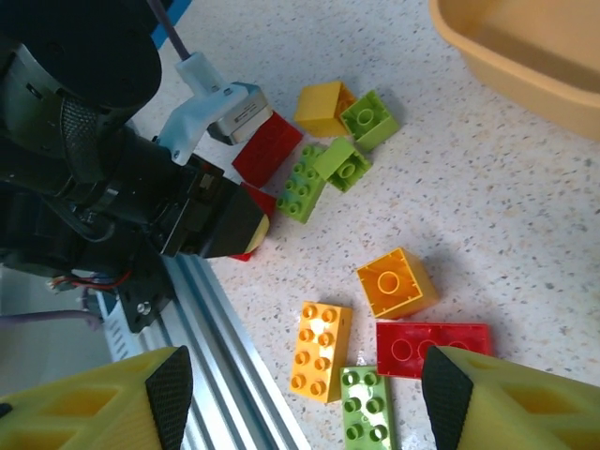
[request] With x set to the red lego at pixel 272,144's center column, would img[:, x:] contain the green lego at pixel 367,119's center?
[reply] yes
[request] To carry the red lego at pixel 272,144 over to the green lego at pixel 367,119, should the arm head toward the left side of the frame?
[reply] no
